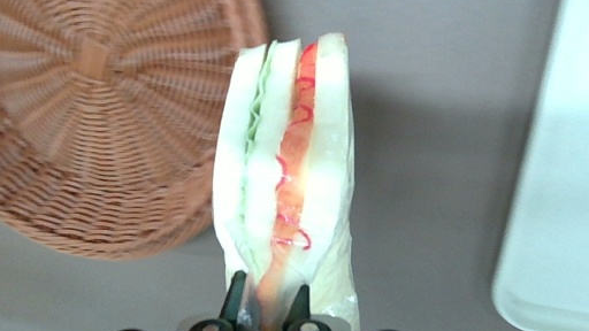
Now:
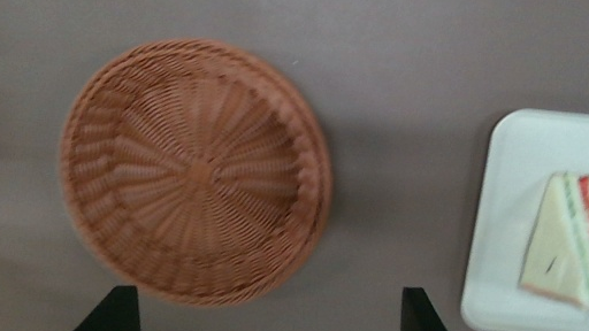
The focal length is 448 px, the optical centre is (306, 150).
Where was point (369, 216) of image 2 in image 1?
hidden
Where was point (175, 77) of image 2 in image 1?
out of view
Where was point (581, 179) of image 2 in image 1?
out of view
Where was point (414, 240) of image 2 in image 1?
[417, 181]
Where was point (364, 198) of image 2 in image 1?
hidden
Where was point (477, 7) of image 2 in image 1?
out of view
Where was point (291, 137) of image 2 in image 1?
[217, 0]
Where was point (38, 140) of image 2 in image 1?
out of view
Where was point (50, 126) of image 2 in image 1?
out of view
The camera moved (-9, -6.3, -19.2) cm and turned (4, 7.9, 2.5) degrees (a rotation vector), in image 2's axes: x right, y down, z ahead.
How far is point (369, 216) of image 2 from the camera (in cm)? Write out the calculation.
Same point in image 1: hidden, so can't triangulate
Depth ≈ 52.2 cm
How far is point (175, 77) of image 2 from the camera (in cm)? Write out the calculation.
Same point in image 1: out of view, so can't triangulate
Depth ≈ 48.9 cm
